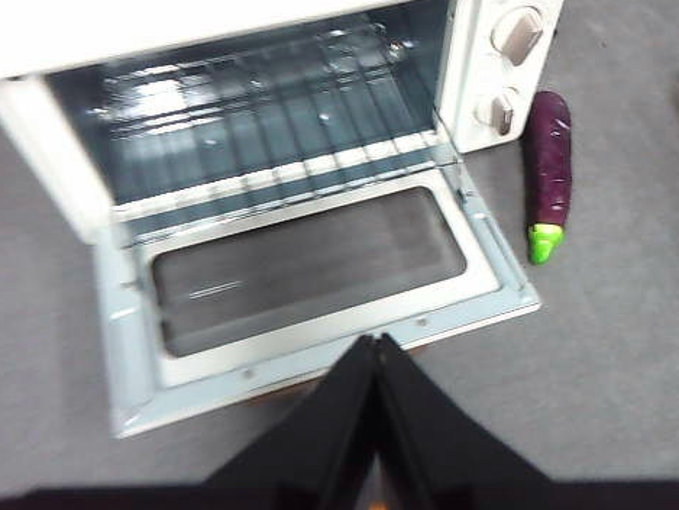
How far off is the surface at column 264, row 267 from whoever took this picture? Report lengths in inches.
20.9 inches.
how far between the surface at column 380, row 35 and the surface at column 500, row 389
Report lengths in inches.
13.1 inches.
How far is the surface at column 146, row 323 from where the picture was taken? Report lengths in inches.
18.2 inches.
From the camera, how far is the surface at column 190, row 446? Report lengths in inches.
18.2 inches.
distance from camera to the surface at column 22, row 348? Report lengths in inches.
19.8 inches.
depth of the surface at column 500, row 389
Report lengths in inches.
18.6 inches.
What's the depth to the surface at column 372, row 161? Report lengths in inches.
20.7 inches.
